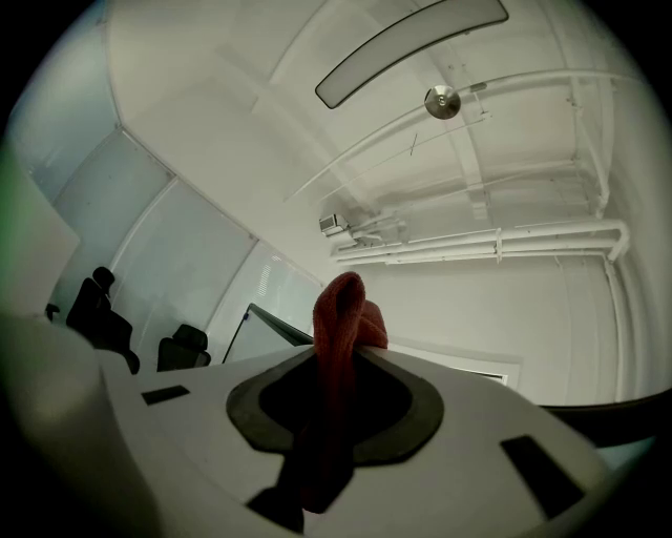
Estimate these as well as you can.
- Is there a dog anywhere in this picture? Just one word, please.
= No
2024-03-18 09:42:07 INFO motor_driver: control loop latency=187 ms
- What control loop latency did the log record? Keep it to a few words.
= 187 ms
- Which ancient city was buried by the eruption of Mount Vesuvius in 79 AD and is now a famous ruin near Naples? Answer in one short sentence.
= The city was Pompeii.
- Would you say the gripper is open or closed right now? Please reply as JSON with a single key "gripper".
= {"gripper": "closed"}
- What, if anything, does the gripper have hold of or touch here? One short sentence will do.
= It is holding a piece of reddish cloth.
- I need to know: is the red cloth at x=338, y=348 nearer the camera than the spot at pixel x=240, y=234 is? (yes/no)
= yes
